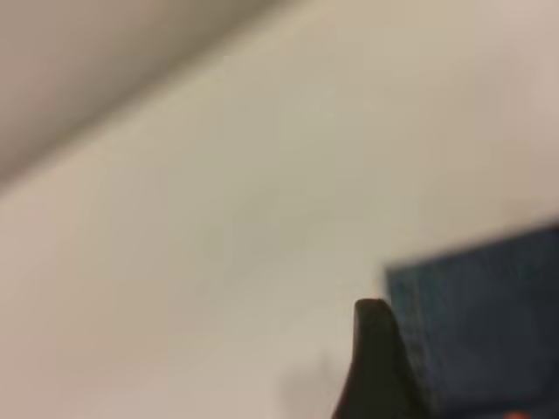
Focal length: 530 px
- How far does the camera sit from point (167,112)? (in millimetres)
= 440
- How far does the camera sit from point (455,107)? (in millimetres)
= 362
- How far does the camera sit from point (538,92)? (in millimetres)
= 350
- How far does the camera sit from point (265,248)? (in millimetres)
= 363
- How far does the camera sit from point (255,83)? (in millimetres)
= 422
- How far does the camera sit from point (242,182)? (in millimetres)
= 390
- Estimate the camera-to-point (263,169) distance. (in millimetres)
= 388
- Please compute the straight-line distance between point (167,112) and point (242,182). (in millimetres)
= 102
